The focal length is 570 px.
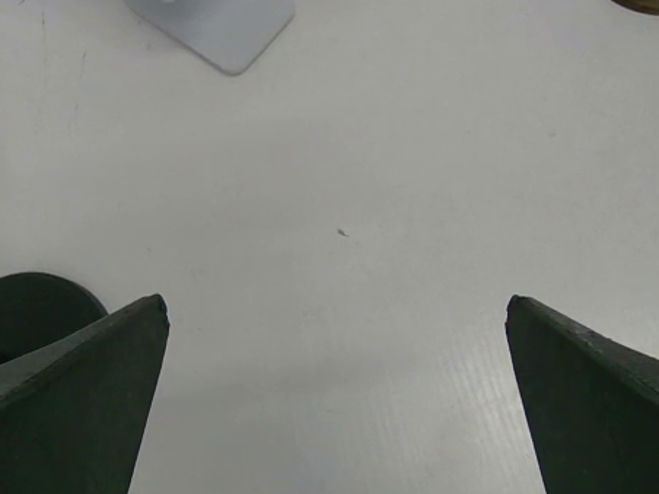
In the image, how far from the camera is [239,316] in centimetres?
32.0

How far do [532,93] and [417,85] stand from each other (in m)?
0.068

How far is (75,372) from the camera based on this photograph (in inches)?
3.95

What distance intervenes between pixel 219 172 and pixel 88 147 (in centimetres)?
9.0

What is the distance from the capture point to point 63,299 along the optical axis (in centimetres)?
32.3

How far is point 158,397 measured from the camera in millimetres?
313

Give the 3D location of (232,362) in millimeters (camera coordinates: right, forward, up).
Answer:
(-53, 313, -63)

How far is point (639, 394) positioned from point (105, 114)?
1.181 ft

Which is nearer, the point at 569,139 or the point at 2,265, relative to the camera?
the point at 569,139

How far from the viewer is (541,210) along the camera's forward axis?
1.034ft

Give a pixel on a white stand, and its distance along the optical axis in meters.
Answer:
(222, 18), 0.374 meters

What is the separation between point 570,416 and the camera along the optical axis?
4.25 inches

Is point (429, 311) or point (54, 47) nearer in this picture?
point (429, 311)

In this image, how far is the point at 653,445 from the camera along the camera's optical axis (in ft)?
0.260

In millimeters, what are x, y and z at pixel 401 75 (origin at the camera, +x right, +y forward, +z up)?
(45, 351, 106)

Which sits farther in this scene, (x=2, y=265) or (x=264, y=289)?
(x=2, y=265)

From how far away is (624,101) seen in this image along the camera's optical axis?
327 mm

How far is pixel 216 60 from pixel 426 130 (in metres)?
0.142
